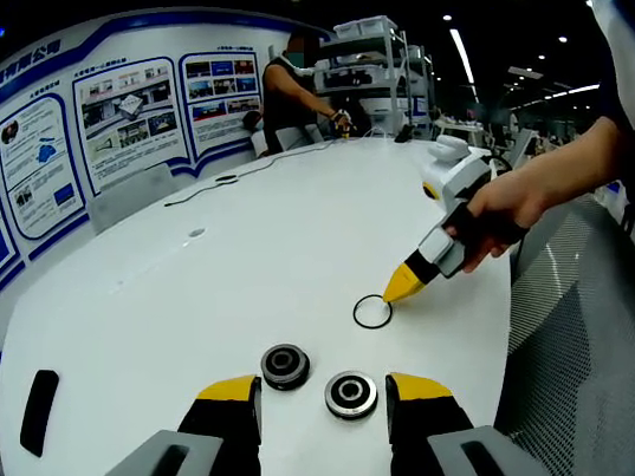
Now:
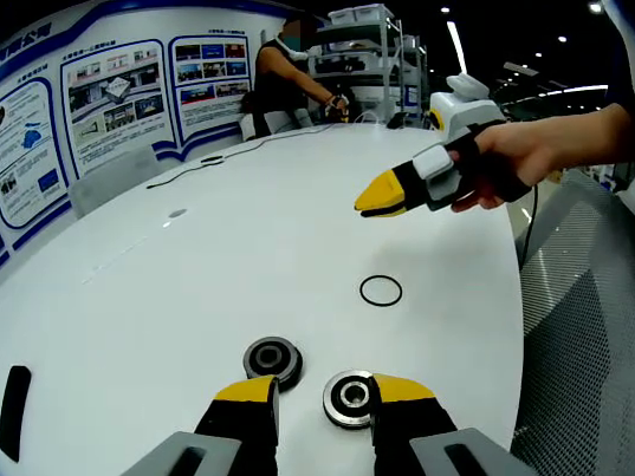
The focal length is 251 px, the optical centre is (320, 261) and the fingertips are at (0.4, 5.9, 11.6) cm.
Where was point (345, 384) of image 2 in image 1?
[343, 382]
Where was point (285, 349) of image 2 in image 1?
[295, 354]
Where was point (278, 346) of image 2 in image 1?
[289, 352]
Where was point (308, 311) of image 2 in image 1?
[315, 322]
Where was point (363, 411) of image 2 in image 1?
[358, 403]
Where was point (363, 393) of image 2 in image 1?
[357, 389]
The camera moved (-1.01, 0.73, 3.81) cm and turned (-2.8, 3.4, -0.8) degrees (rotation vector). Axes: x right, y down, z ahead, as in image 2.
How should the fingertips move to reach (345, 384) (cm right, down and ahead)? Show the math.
Match in image 1: (343, 382)
Lens distortion: small
Corrected for the turn = (343, 382) rotated by (2.8, -3.4, 0.8) degrees = (326, 367)
Disparity in x = 326 - 345 = -19 px
Pixels from centre = 326 - 320 = 6 px
Depth = (focal length · move right - pixels from centre · move ahead) / disparity = (251 · (-1.01) - 6 · 3.81) / (-19) = (-253.51 - 22.86) / (-19) = -276.37 / (-19) = 14.5 cm
Right of the camera ≈ 1.6 cm
Down from the camera ≈ 7.8 cm
From the fingertips = (right, down, depth) - fingertips = (1.6, 7.8, 14.5) - (0.4, 5.9, 11.6) = (1.2, 1.9, 2.9) cm
Between the fingers? no
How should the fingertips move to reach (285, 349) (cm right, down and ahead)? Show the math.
Match in image 1: (295, 354)
Lens distortion: small
Corrected for the turn = (295, 354) rotated by (2.8, -3.4, 0.8) degrees = (279, 340)
Disparity in y = 340 - 349 = -9 px, too small to triangulate
Depth ≈ 18.1 cm
Right of the camera ≈ -2.6 cm
Down from the camera ≈ 6.6 cm
From the fingertips = (right, down, depth) - fingertips = (-2.6, 6.6, 18.1) - (0.4, 5.9, 11.6) = (-3.0, 0.7, 6.5) cm
Between the fingers? no
